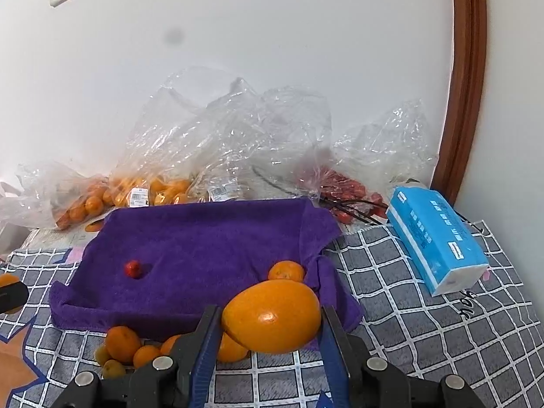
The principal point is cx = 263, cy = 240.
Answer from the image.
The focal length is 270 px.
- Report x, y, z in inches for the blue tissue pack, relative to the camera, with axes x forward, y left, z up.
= 10.2, -8.2, -0.8
